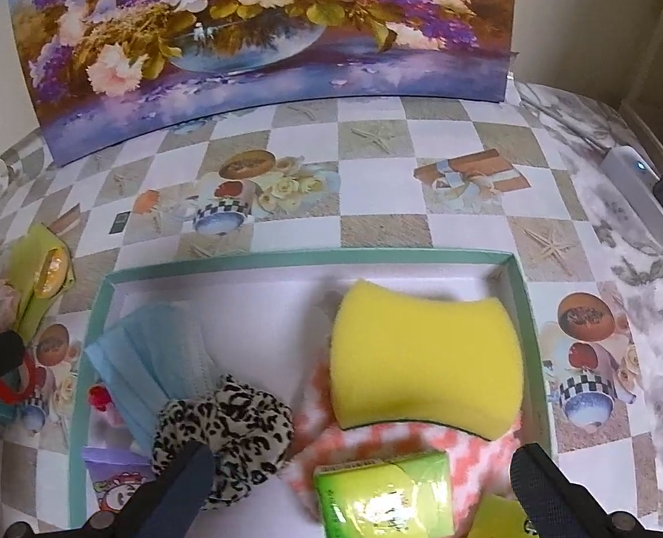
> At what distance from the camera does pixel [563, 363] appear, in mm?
about 195 millimetres
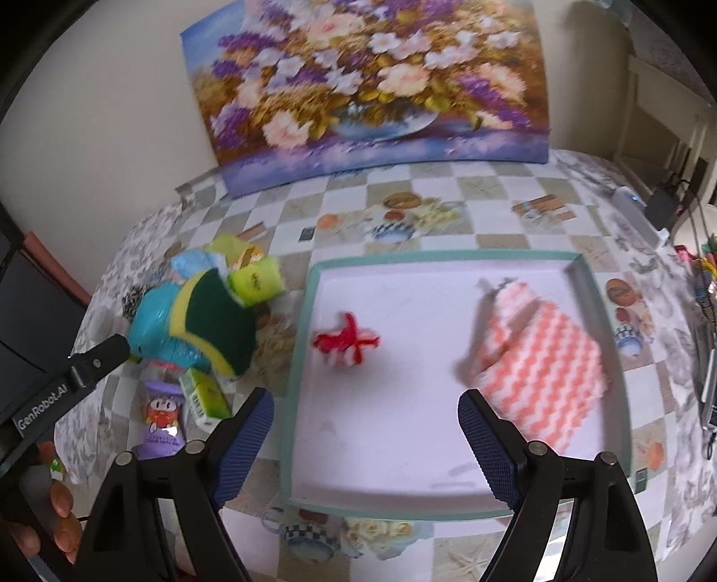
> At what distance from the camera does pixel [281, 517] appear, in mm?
about 187 millimetres
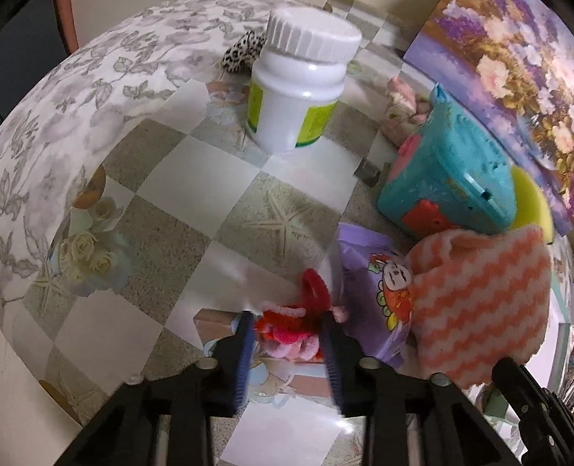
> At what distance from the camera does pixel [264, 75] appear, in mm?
about 115 millimetres
